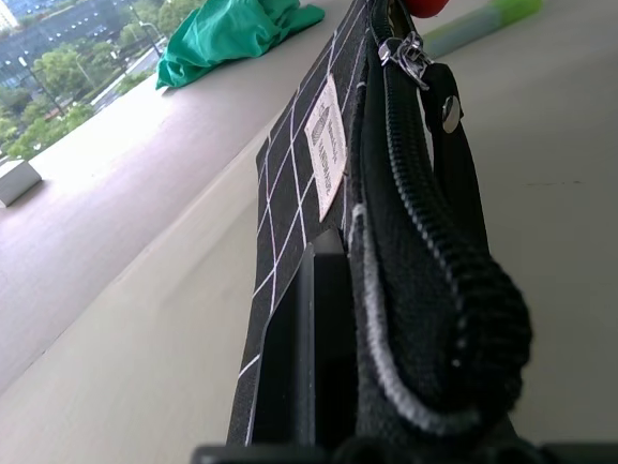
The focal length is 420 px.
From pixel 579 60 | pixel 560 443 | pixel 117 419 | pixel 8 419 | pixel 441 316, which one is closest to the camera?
pixel 441 316

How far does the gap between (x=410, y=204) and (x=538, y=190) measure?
0.109 meters

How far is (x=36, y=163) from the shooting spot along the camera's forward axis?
0.497 m

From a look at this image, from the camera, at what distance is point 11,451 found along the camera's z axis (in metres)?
0.164

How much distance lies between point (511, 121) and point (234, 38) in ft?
1.191

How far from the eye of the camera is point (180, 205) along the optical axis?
0.263 meters

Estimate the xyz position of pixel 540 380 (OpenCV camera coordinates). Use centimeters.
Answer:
(6.2, 4.0, 11.1)

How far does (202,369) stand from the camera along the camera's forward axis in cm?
15.5

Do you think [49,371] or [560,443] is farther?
[49,371]

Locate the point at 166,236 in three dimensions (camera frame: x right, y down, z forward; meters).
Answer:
(-0.081, 0.003, 0.240)

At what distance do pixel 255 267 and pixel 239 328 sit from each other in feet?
0.104

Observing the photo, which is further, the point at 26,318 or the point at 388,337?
the point at 26,318

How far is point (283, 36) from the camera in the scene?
18.91 inches

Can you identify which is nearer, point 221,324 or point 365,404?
point 365,404

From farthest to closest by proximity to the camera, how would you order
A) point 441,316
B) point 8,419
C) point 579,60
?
point 579,60 > point 8,419 > point 441,316

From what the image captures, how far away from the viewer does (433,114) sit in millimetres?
102

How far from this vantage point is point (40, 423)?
168 millimetres

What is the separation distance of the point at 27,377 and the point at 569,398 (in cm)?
21.8

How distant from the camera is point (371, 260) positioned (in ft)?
0.252

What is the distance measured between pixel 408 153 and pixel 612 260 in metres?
0.089

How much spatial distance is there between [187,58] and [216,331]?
0.422 meters

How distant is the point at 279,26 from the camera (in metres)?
0.478

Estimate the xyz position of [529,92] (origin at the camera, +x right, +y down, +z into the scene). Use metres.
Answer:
(0.112, -0.071, 0.210)
